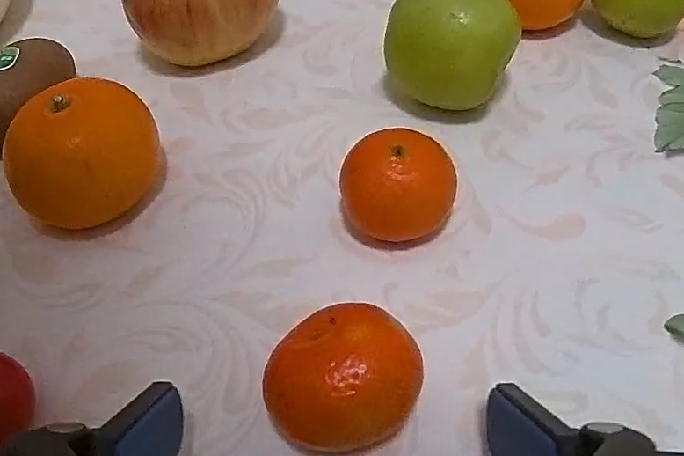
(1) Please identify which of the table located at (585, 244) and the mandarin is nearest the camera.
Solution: mandarin
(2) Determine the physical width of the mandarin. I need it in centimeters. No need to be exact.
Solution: 4
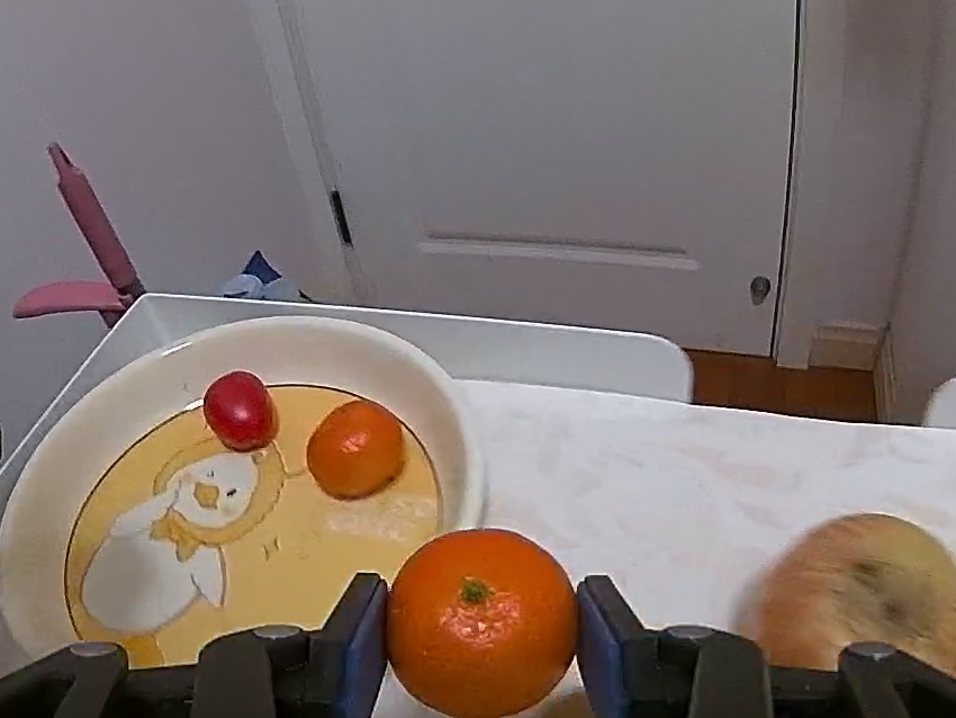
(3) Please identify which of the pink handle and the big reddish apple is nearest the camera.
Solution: big reddish apple
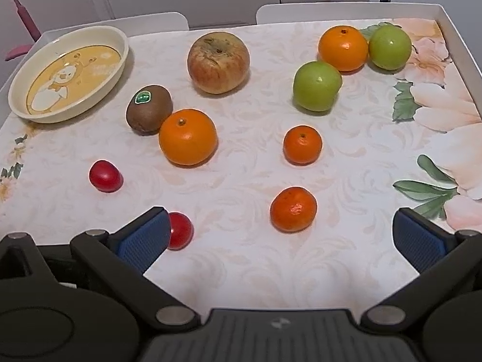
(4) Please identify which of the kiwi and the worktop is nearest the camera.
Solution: worktop
